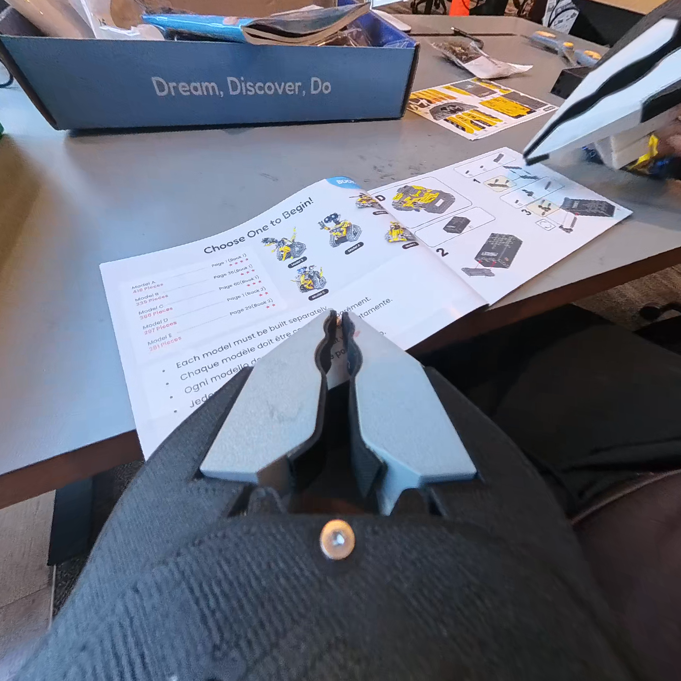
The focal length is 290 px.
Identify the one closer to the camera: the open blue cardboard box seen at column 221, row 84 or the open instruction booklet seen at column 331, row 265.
open instruction booklet
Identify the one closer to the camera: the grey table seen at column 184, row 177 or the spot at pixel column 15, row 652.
grey table seen at column 184, row 177
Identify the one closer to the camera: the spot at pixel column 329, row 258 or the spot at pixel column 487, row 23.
spot at pixel column 329, row 258
